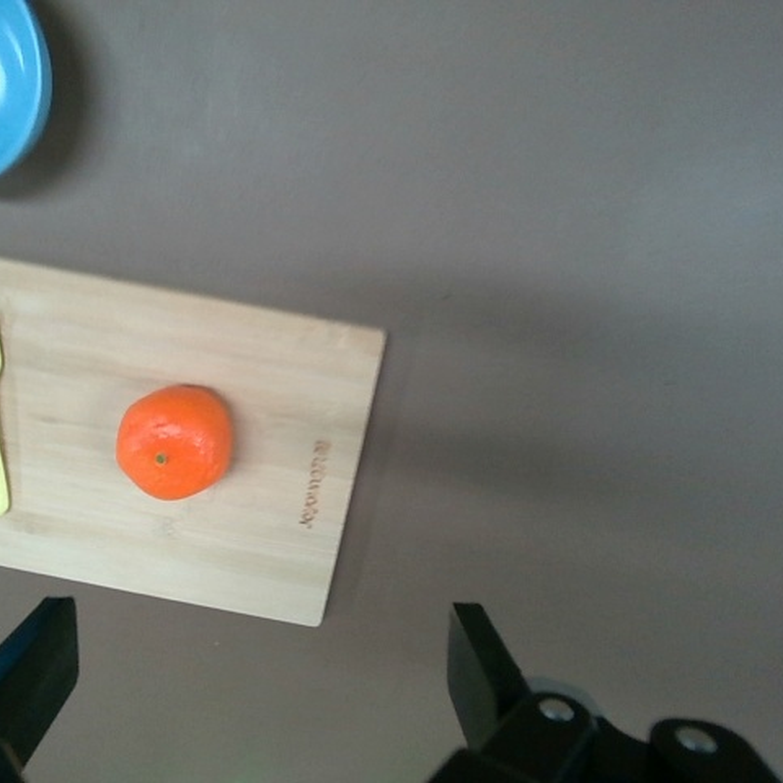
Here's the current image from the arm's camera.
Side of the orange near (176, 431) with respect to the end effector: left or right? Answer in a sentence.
The lateral correction needed for the orange near (176, 431) is to the left.
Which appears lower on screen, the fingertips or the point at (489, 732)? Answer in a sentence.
In the image, the point at (489, 732) appears lower than the fingertips.
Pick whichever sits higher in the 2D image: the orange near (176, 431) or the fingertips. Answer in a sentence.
In the 2D image, the orange near (176, 431) appears higher than the fingertips.
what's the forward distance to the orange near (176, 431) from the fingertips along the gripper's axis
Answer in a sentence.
Looking down the gripper's axis, the fingertips are behind the orange near (176, 431) by 23.2 cm.
